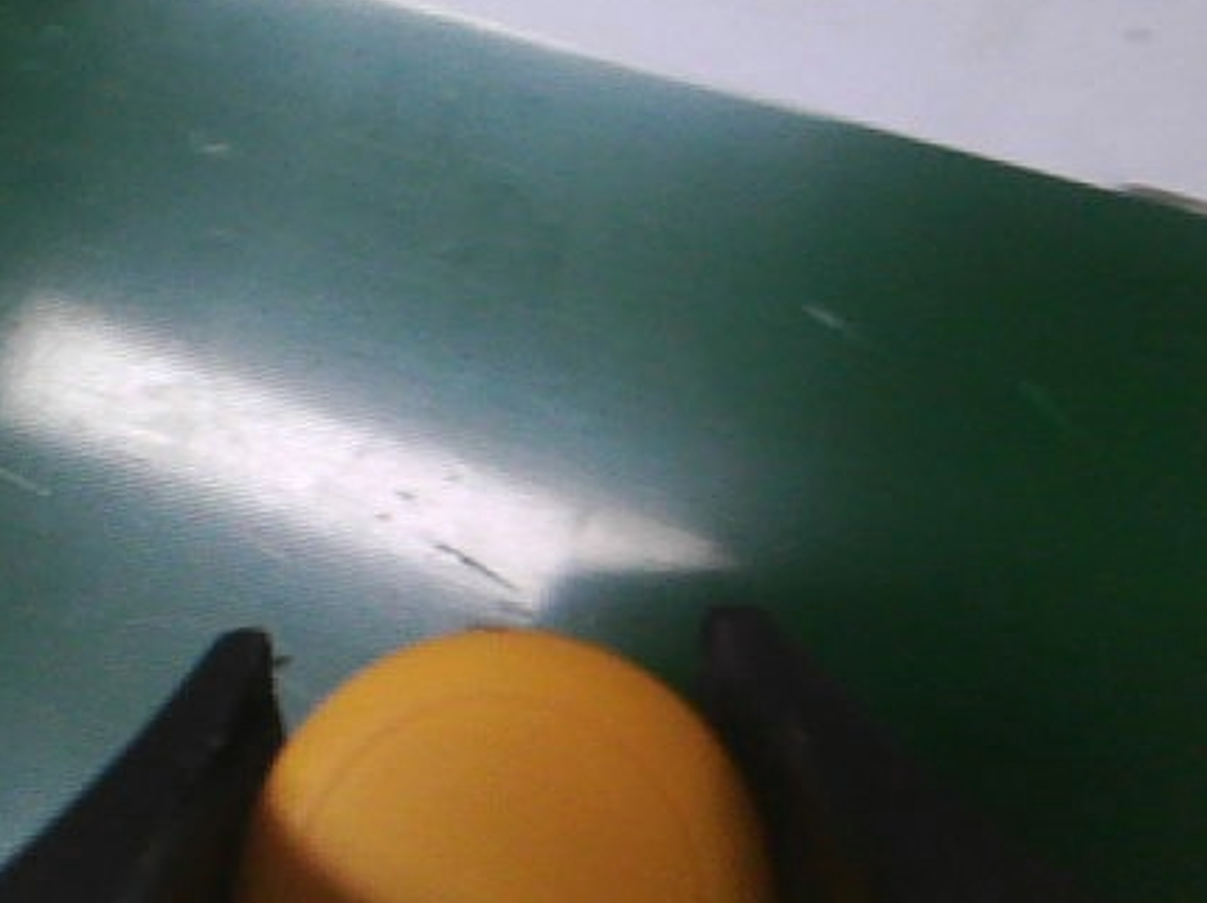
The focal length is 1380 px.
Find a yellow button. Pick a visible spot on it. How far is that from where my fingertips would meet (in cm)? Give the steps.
Where the fingertips would meet: pixel (513, 733), depth ≈ 11.7 cm
Yellow button: pixel (507, 862), depth ≈ 8.9 cm
Ahead = object depth - fingertip depth = 8.9 - 11.7 = -2.8 cm
Right of the fingertips ≈ -0.1 cm
Down from the fingertips ≈ 0.1 cm
Total distance = sqrt(ahead^2 + right^2 + down^2) = sqrt((-2.8)^2 + (-0.1)^2 + 0.1^2) = 2.8 cm
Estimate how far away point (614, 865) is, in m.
0.089
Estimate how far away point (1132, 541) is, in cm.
19.2
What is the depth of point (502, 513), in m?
0.204
